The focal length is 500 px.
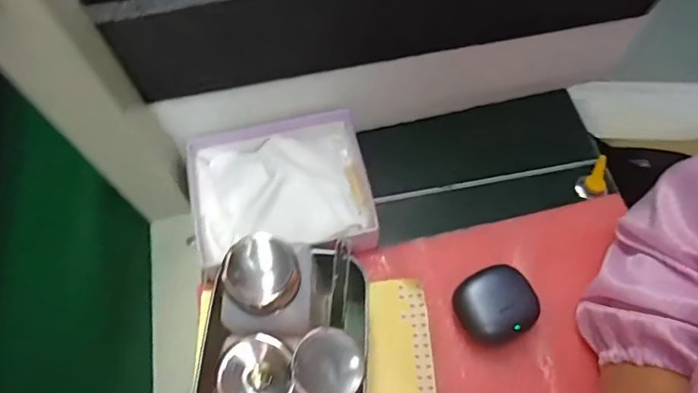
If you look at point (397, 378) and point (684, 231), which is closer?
point (684, 231)

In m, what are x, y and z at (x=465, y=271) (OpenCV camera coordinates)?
(0.089, 0.057, 0.383)

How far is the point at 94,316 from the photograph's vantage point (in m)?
0.436

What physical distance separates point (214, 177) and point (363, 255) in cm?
13.6

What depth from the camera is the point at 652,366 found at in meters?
0.305

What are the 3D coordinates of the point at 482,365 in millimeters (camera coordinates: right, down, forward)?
(93, 118, 353)

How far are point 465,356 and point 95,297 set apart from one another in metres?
0.317

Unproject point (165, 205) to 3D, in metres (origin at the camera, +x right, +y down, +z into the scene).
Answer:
(-0.142, 0.007, 0.390)

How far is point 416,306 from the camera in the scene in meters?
0.363

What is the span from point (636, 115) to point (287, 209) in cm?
71.2

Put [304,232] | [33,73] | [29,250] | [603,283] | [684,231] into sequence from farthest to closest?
[29,250]
[304,232]
[603,283]
[684,231]
[33,73]

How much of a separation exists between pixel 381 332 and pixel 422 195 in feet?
0.408

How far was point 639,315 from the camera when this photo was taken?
11.94 inches

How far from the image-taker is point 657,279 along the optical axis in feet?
1.027

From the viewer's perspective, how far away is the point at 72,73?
260 millimetres

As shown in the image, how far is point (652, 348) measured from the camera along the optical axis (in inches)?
12.03

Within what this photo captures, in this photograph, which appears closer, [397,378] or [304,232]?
[397,378]

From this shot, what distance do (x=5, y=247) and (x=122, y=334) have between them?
12.3 cm

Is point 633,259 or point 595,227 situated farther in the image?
point 595,227

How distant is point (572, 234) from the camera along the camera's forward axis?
39.1 centimetres

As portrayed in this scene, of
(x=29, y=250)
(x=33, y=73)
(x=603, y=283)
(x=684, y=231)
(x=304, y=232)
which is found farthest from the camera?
(x=29, y=250)

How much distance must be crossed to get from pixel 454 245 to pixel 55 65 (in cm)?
28.8

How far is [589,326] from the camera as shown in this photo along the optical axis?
0.342 metres
